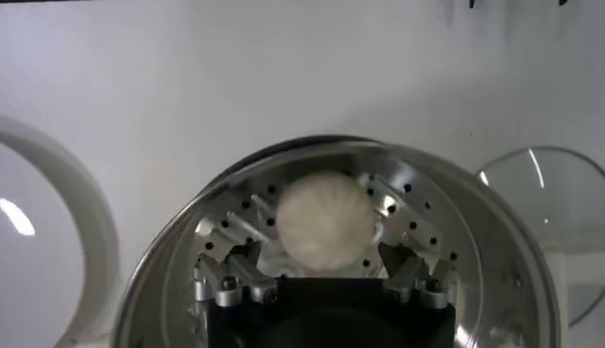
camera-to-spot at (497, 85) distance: 0.409 m
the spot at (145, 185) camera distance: 0.380 m
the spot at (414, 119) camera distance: 0.404 m
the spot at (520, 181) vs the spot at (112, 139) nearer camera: The spot at (112, 139)
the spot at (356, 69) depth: 0.387 m
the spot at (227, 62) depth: 0.370 m
